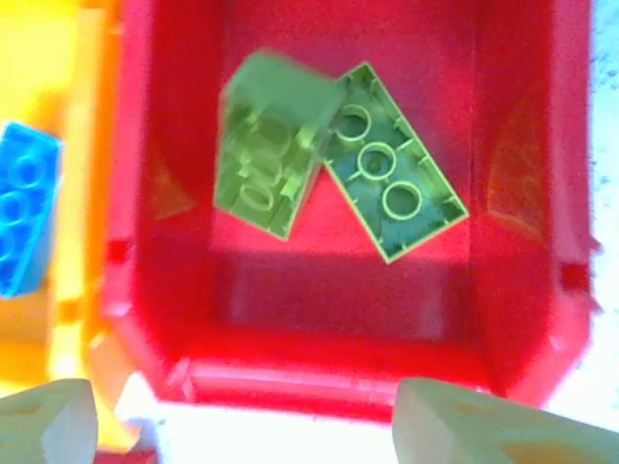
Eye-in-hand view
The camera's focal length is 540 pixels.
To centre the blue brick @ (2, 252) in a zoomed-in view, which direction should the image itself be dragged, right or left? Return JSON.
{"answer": "right"}
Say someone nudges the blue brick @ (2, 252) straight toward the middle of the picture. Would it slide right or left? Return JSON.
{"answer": "right"}
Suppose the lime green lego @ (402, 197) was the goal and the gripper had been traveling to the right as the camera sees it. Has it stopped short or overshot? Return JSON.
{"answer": "stopped short"}
